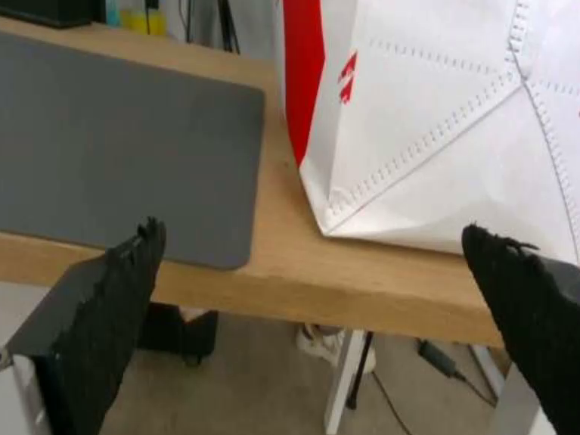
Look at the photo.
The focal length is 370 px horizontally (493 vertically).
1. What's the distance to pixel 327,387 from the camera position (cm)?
Its depth is about 121.1 centimetres.
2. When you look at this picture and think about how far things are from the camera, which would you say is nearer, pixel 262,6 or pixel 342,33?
It's pixel 342,33.
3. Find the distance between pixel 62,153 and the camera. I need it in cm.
Estimated at 27.5 centimetres.
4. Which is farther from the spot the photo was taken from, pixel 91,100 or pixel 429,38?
Probably pixel 91,100.
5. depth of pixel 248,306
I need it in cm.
Its depth is about 20.7 centimetres.
